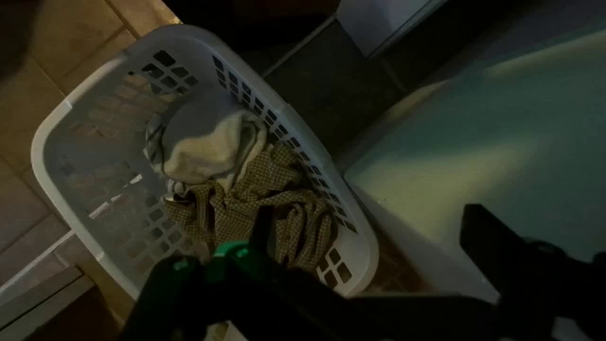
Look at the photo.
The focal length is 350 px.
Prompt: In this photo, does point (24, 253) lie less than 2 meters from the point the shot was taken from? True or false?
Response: true

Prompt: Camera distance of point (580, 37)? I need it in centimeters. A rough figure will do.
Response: I'd estimate 35 centimeters.

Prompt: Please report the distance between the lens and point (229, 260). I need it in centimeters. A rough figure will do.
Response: Roughly 11 centimeters from the viewpoint.

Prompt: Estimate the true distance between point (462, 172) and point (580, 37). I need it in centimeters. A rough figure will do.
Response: About 21 centimeters, straight-line.

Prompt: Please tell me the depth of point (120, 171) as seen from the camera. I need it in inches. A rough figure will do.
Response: The depth is 35 inches.

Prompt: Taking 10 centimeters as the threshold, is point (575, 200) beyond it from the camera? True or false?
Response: true

